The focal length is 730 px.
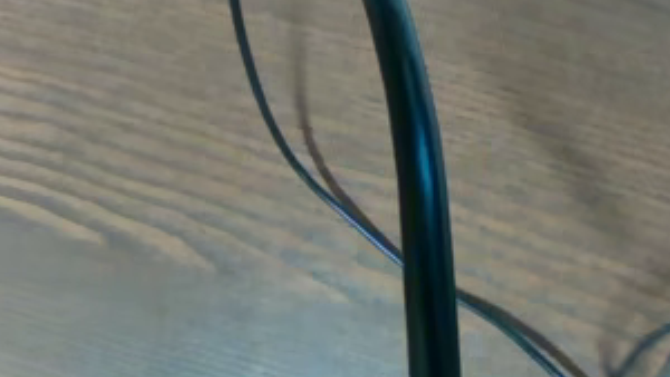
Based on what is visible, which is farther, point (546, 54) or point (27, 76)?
point (27, 76)

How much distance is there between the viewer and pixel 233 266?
0.391m

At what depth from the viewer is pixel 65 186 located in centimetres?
40.6

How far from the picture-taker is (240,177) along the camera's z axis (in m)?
0.397

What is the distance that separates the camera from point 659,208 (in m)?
0.370

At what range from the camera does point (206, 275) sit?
39.2 centimetres

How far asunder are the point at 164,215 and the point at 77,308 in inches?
2.56

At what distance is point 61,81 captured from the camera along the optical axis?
414 mm

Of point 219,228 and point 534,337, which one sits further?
point 219,228

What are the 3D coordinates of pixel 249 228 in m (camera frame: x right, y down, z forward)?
(-0.044, 0.021, 0.393)

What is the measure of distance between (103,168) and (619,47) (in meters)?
0.288

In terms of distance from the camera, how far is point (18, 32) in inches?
16.56

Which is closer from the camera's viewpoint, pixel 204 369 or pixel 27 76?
pixel 204 369

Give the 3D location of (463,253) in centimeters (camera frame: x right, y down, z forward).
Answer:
(6.8, 3.4, 37.8)

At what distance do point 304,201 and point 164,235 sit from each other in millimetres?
76

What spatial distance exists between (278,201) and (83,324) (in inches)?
4.64

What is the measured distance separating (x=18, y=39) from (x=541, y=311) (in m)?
0.320

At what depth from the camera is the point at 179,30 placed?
16.19 inches

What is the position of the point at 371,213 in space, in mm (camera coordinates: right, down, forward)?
(20, 13, 386)

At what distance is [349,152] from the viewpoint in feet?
1.286

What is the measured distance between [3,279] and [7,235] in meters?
0.023
